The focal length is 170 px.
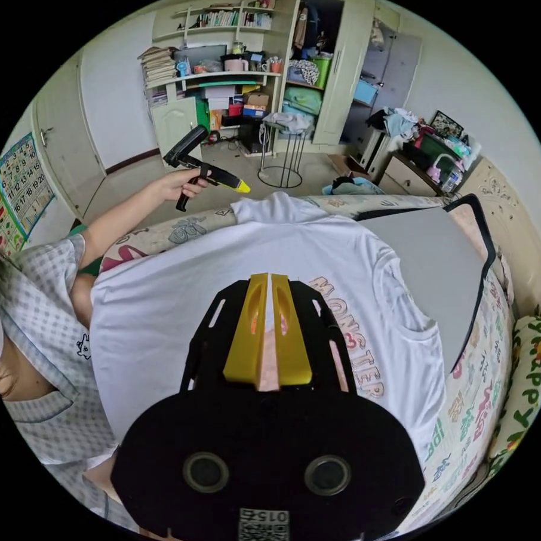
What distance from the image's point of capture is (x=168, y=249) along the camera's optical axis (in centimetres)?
31.2

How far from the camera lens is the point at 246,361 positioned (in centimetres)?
6.2

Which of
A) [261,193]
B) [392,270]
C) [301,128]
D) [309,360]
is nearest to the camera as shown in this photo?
[309,360]

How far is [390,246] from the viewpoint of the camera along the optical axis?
15.21 inches

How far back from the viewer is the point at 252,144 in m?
1.548

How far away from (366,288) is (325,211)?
238mm

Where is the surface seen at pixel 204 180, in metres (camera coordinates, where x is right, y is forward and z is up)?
(-0.137, 0.308, 0.188)

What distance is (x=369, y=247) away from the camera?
35.6 centimetres

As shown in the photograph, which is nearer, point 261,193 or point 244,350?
point 244,350

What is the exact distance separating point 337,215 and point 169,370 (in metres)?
0.475

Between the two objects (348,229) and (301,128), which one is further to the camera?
(301,128)

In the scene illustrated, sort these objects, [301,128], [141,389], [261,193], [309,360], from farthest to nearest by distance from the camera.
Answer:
[261,193] > [301,128] > [141,389] > [309,360]

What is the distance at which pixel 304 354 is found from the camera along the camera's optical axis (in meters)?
0.064

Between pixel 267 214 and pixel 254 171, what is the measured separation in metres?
1.386

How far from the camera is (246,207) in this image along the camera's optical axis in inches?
15.48

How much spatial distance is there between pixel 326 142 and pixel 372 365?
2458 mm

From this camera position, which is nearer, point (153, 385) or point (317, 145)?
point (153, 385)

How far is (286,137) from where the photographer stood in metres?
1.683

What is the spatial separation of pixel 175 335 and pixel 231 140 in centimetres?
258.0

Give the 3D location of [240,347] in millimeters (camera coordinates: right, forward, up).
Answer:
(-13, 67, -33)

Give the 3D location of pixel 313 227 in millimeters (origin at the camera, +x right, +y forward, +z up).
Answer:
(98, 369, 99)

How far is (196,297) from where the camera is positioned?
25.3cm

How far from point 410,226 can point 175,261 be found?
0.718 meters
